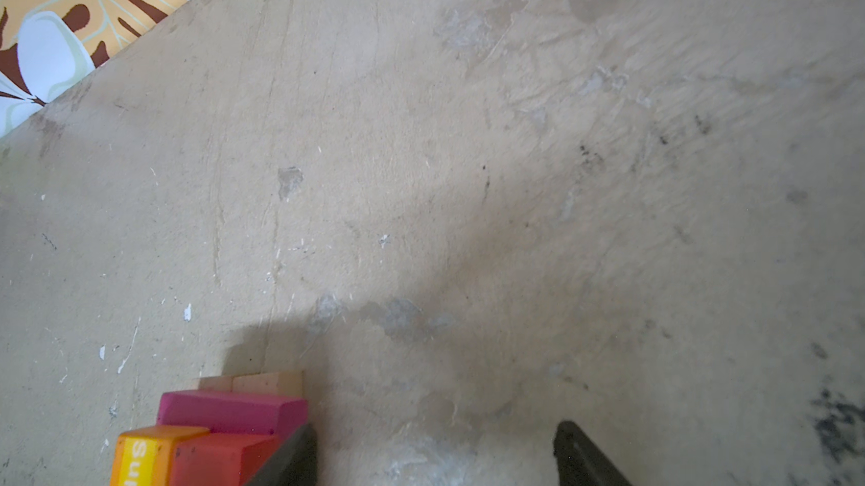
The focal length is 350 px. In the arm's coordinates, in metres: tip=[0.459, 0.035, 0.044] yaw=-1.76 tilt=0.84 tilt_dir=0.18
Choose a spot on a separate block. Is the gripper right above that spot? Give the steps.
Separate block: at (215, 461)
Where the gripper would land: (461, 424)
Gap right in the image ≈ -0.063 m
Gap up in the image ≈ -0.006 m
Image right, in the arm's axes = (cos(yaw), sin(yaw)) = (cos(-1.76), sin(-1.76)) = (-0.188, -0.982)
Image up, in the arm's axes = (-sin(yaw), cos(yaw)) = (0.982, -0.188)
Move = gap right × image right + gap up × image up = -0.063 × (-0.188, -0.982) + (-0.006) × (0.982, -0.188) = (0.006, 0.063) m
Goal = tip + move = (0.459, 0.035) + (0.006, 0.063) = (0.465, 0.098) m
Length of the move = √(0.006² + 0.063²) = 0.063 m
Lined up (within 0.02 m)? 0.063 ≥ 0.02, so no
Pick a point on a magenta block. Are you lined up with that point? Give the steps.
Magenta block: at (228, 412)
Where the gripper would land: (461, 424)
Gap right in the image ≈ -0.076 m
Gap up in the image ≈ 0.005 m
Image right, in the arm's axes = (cos(yaw), sin(yaw)) = (cos(-1.76), sin(-1.76)) = (-0.188, -0.982)
Image up, in the arm's axes = (-sin(yaw), cos(yaw)) = (0.982, -0.188)
Move = gap right × image right + gap up × image up = -0.076 × (-0.188, -0.982) + 0.005 × (0.982, -0.188) = (0.019, 0.074) m
Goal = tip + move = (0.459, 0.035) + (0.019, 0.074) = (0.478, 0.109) m
Length of the move = √(0.019² + 0.074²) = 0.076 m
Lined up (within 0.02 m)? 0.076 ≥ 0.02, so no
